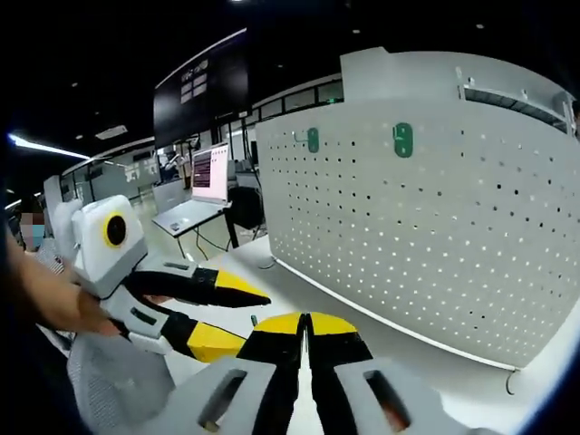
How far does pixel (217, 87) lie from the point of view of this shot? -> about 47.8 centimetres
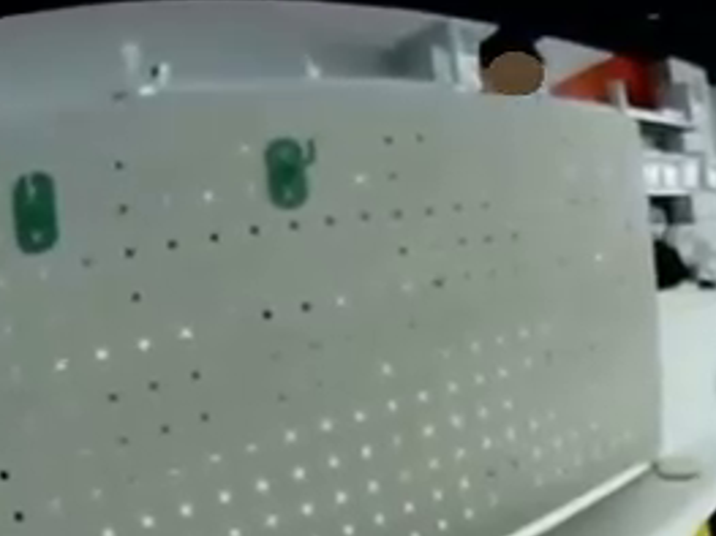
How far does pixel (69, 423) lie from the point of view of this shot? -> about 29.3 centimetres
